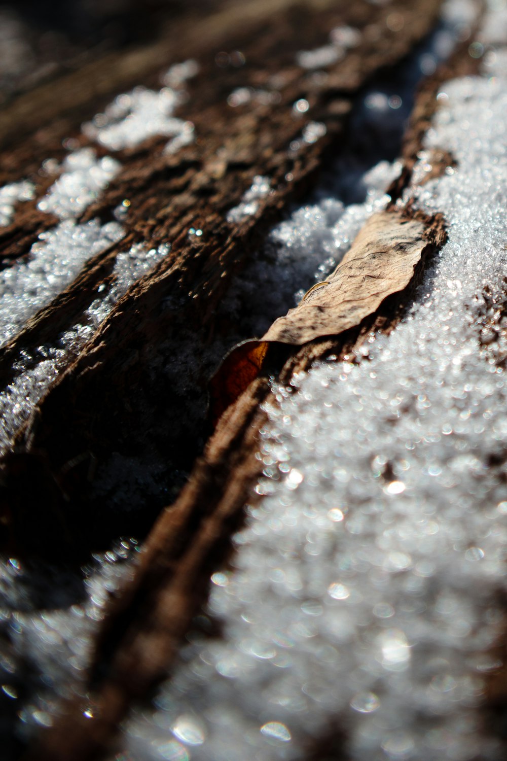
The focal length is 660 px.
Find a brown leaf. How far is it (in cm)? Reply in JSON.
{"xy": [333, 300], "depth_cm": 10.6}
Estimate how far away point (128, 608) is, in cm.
8.1
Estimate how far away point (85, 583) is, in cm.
9.3
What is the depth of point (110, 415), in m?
0.103
